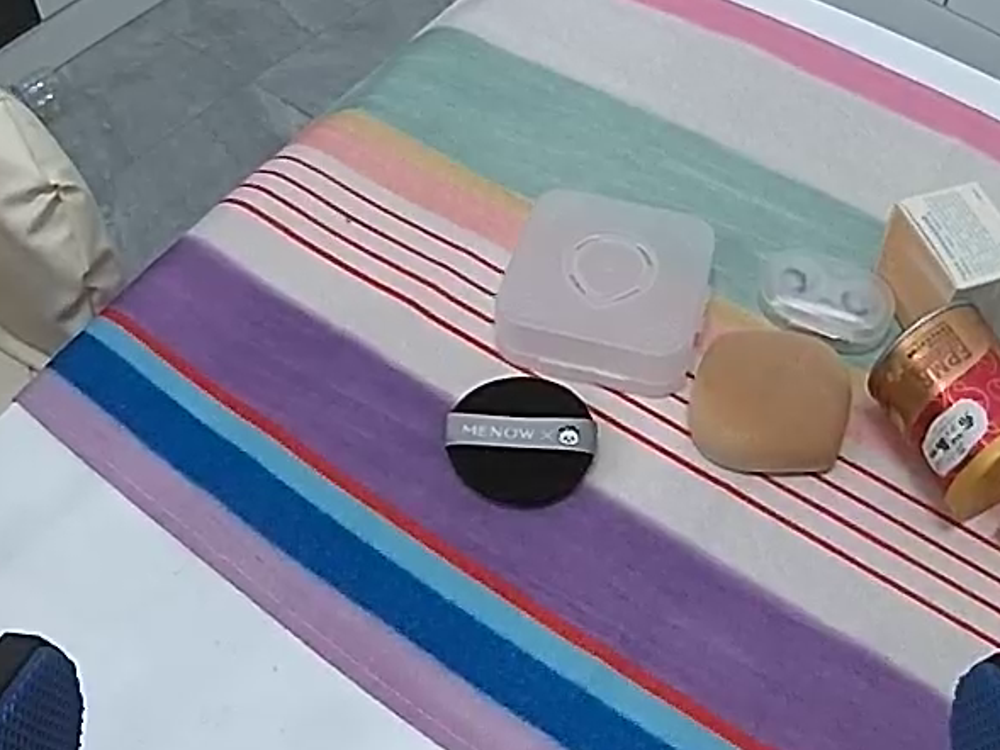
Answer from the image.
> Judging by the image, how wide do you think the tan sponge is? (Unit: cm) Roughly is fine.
6
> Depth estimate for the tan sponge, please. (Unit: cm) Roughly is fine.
39
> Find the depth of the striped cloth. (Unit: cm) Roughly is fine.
34
